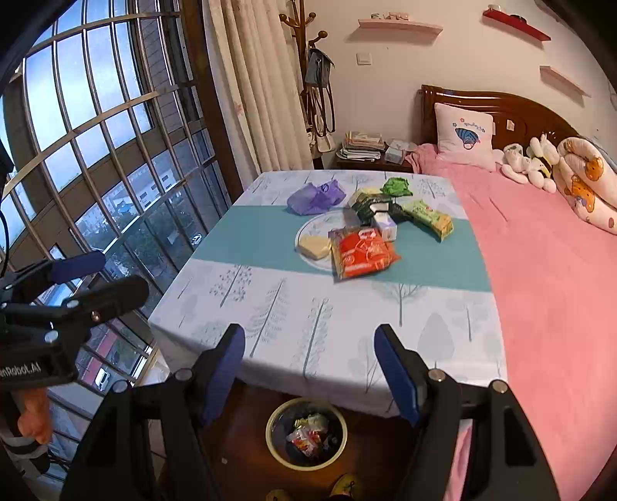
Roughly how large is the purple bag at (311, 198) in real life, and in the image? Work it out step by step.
Actual size ~ 15.1 cm
Opposite edges: (287, 201), (345, 194)
Apparent size = sqrt((345 - 287)**2 + (201 - 194)**2) = 58 px
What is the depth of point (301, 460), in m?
0.625
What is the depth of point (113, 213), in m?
0.552
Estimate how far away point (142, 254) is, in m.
0.684
